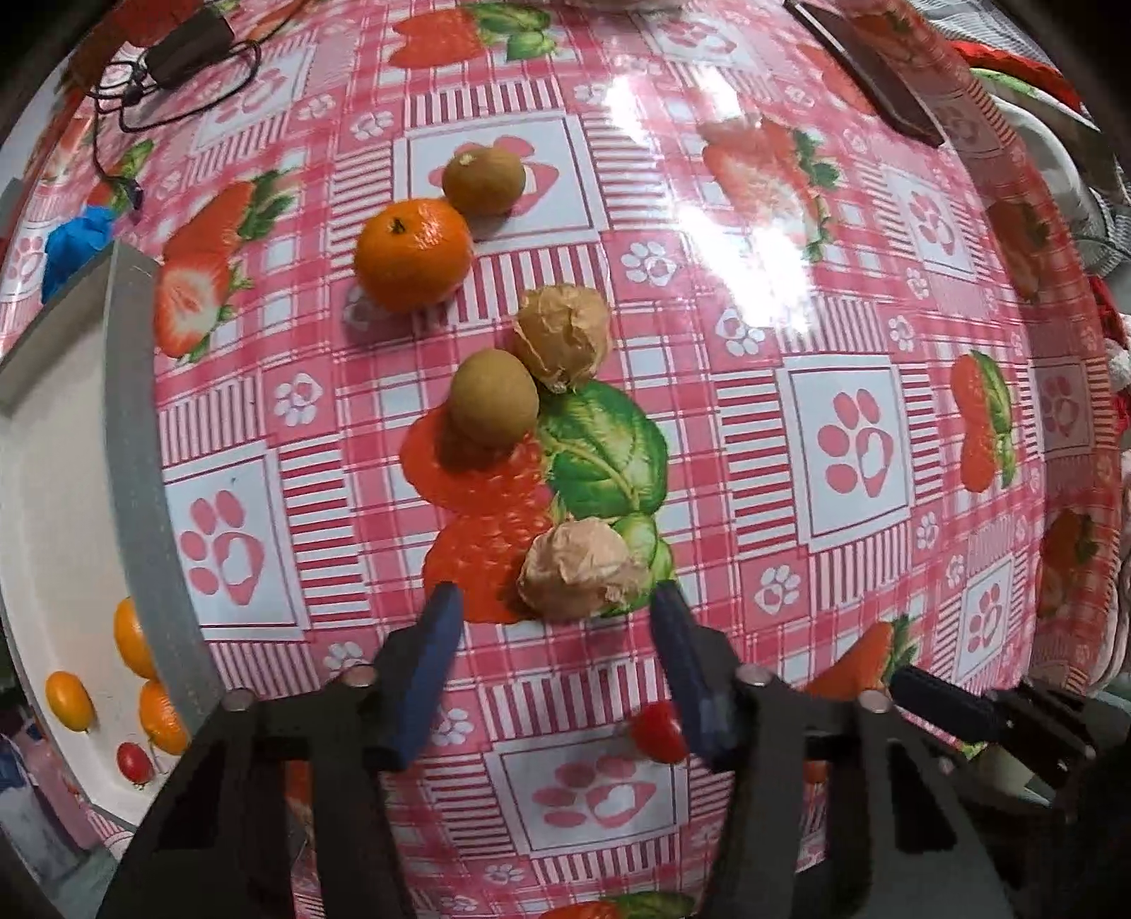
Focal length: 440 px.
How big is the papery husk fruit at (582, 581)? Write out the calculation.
Physical size ~ 2.8 cm
Opposite edges: (544, 535), (605, 609)
Size in the image = sqrt((605 - 544)**2 + (609 - 535)**2) = 96 px
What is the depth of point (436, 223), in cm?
10.6
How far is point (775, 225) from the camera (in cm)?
14.1
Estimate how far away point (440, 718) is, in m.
0.137
